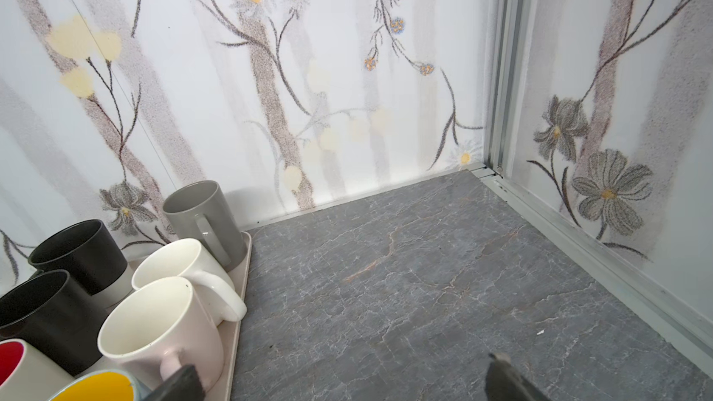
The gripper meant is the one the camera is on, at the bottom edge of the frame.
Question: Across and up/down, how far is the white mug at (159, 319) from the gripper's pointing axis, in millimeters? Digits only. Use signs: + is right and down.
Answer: -190, 140

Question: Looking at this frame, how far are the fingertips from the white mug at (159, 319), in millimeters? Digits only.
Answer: 288

